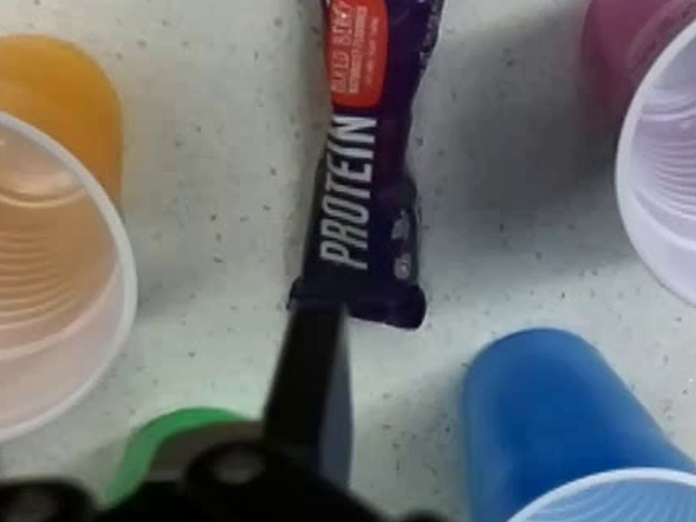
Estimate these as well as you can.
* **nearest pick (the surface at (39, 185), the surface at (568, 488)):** The surface at (568, 488).
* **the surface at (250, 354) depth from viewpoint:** 17.0 inches.
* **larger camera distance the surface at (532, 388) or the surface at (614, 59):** The surface at (532, 388).
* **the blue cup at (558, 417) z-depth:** 14.2 inches.
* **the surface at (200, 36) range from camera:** 15.1 inches.
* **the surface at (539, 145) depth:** 15.9 inches.
